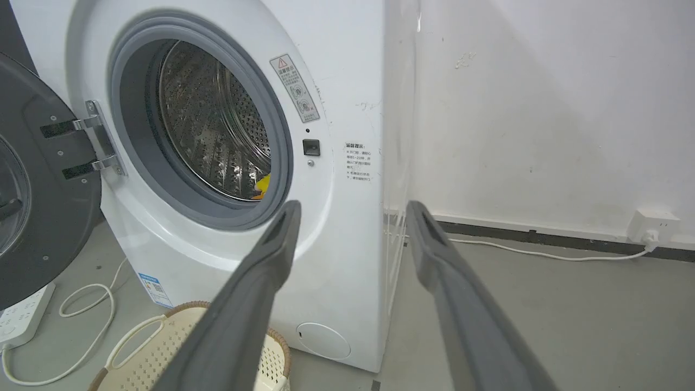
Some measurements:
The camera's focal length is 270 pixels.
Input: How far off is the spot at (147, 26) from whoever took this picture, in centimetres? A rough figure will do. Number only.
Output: 34
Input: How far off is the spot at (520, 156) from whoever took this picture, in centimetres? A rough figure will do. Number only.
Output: 75
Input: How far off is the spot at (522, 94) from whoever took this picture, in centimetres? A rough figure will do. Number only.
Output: 68
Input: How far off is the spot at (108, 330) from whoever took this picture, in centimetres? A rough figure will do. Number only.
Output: 67
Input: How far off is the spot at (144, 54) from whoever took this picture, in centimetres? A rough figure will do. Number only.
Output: 39
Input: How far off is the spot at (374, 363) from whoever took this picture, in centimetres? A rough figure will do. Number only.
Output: 51
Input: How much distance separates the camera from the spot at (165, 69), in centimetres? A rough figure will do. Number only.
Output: 46
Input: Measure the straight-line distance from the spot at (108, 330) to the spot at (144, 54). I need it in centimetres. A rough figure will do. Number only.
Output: 72
